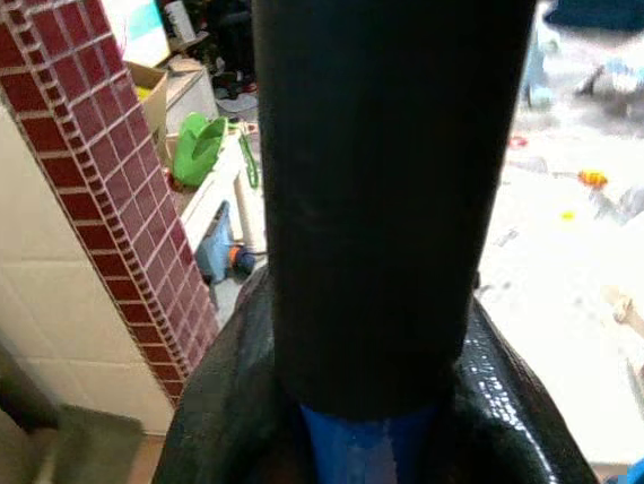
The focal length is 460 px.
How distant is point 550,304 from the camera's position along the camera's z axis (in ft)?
3.56

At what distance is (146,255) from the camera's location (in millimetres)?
622

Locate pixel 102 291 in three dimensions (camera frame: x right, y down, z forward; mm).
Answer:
(-309, 69, 637)

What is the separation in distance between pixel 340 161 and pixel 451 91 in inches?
0.68

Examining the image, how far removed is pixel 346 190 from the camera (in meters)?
0.07

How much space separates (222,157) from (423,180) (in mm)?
1003

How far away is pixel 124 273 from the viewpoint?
1.963ft

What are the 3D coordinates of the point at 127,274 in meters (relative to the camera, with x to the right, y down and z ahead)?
(-0.257, 0.043, 0.598)

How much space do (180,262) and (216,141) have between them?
1.551 ft

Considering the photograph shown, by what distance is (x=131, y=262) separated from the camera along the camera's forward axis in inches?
23.40

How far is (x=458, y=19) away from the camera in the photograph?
0.184 ft

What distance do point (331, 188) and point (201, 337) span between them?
2.541 feet

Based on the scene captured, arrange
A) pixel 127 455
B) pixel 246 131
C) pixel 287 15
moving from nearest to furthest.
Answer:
pixel 287 15
pixel 127 455
pixel 246 131

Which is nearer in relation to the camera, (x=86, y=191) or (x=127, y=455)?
(x=86, y=191)

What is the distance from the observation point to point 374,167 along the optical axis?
0.07 meters

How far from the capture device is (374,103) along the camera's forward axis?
0.06 meters

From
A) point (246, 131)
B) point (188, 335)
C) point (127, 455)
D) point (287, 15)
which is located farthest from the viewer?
point (246, 131)

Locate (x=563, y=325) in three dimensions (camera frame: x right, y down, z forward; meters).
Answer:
(0.537, 0.185, 1.034)

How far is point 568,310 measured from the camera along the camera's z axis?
106.5 centimetres

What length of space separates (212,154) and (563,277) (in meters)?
0.91

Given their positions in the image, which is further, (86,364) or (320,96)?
(86,364)

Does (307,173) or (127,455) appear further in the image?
(127,455)

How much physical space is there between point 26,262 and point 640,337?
1.16 meters
